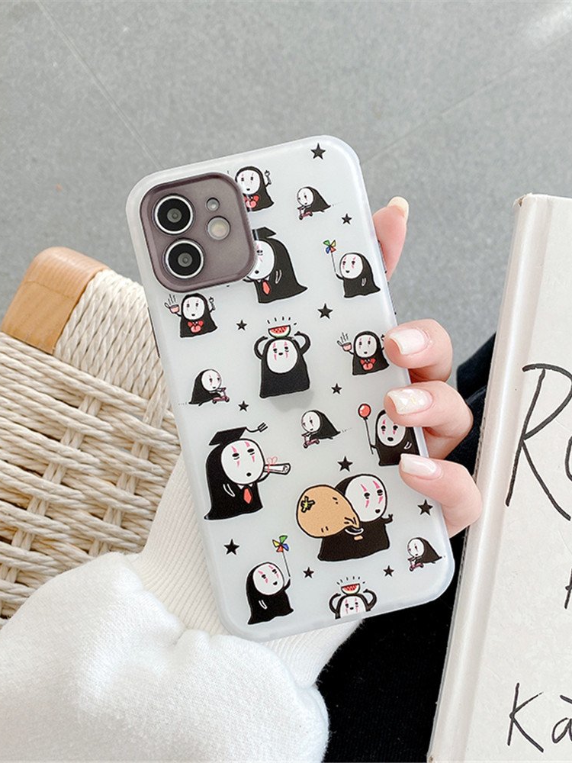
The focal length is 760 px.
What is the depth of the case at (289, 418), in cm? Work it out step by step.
Edge pixels: (234, 154), (344, 621)
True size ≈ 15.1 cm
Apparent size = √((344 - 234)² + (621 - 154)²) = 480 px
Depth = focal length × true size / apparent size = 760 × 15.1 / 480 = 23.9 cm
